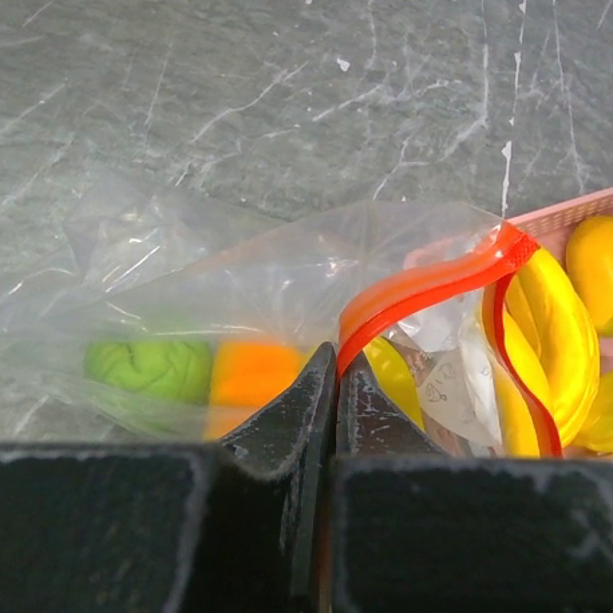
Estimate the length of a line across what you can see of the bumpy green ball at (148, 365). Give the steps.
Real size ≈ 3.3 cm
Opposite edges: (148, 341), (148, 394)
Size in pixels = 394 − 341 = 53 px
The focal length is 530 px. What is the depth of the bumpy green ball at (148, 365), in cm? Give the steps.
Distance from the camera = focal length × real size / size in pixels = 530 × 3.3 / 53 = 33.0 cm
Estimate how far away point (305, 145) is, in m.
0.430
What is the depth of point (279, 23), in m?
0.451
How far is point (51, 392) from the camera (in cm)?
32.0
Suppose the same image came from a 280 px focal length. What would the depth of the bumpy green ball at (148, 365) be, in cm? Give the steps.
Distance from the camera = focal length × real size / size in pixels = 280 × 3.3 / 53 = 17.4 cm
